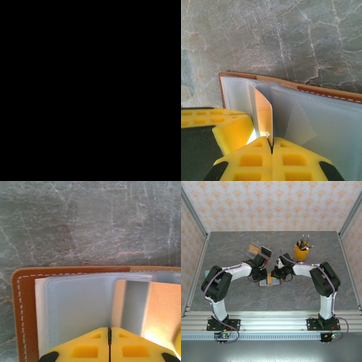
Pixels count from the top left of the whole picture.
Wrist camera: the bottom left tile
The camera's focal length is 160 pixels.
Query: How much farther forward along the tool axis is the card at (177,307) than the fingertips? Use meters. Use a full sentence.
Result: Ignoring sideways offset, the card at (177,307) is ahead of the fingertips along the approach axis by 0.005 meters.
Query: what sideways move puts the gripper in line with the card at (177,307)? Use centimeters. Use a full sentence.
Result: Relative to the jaws, the side-to-side position of the card at (177,307) is 3.9 centimeters right.
